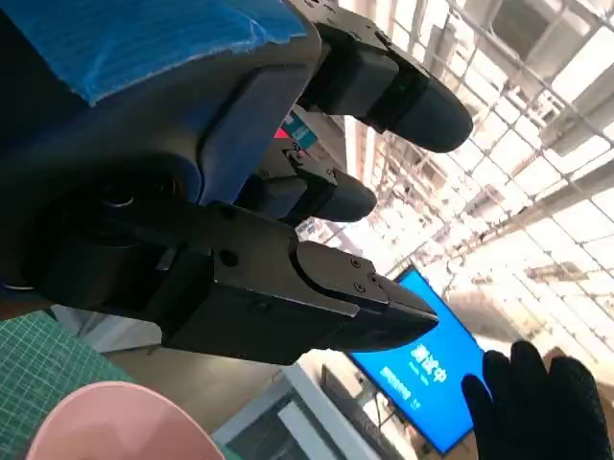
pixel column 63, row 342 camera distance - 0.401 metres
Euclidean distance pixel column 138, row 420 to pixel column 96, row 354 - 0.188 metres
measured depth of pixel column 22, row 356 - 0.342 metres
